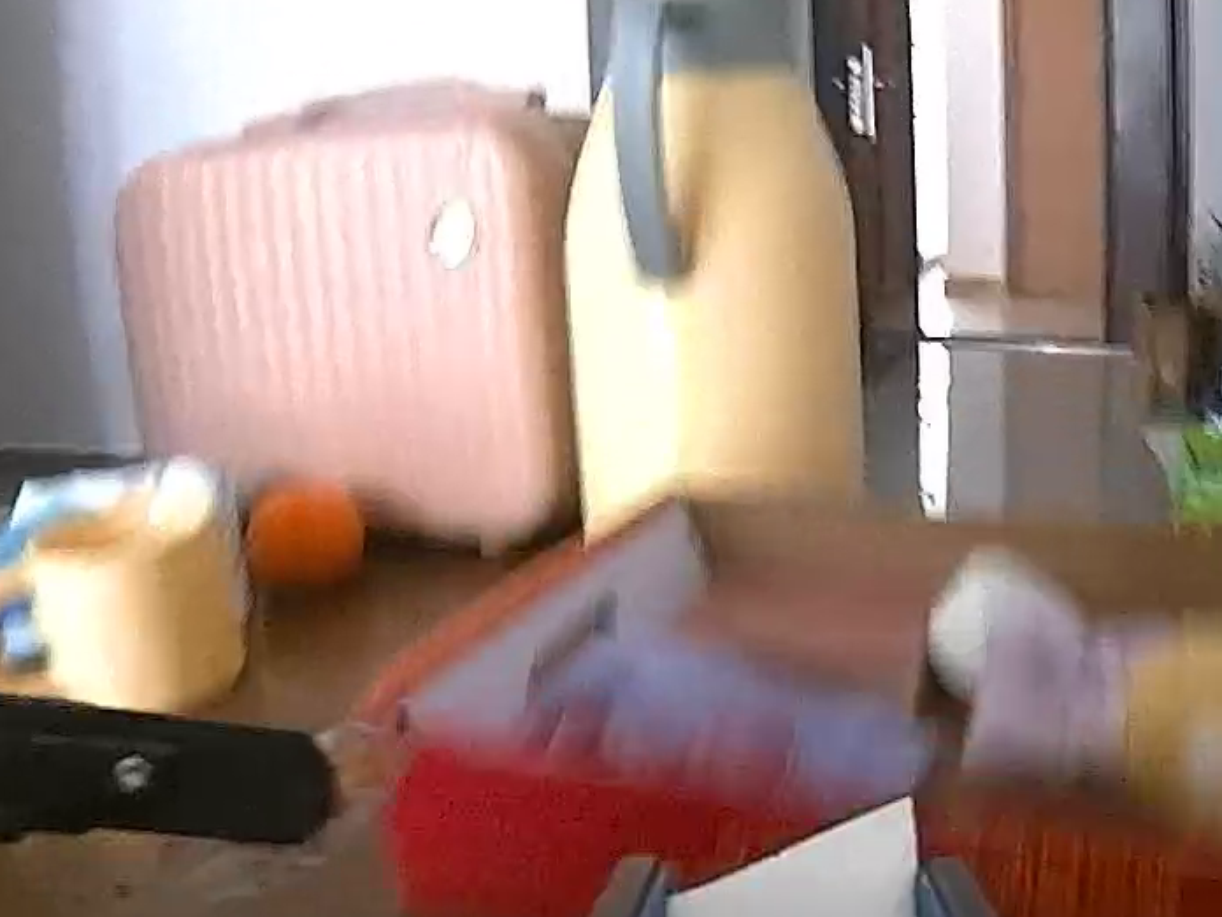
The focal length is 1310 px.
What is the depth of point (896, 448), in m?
3.745
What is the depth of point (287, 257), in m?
0.675
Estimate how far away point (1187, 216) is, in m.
4.507
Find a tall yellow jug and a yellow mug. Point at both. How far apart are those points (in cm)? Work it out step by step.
Tall yellow jug: at (706, 215), depth ≈ 55.6 cm
Yellow mug: at (132, 594), depth ≈ 51.4 cm
Gap in the image plane ≈ 29.7 cm
Depth gap = 55.6 - 51.4 = 4.2 cm
Total distance = √(gap in the image plane² + depth gap²) = √(29.7² + 4.2²) = 30.0 cm
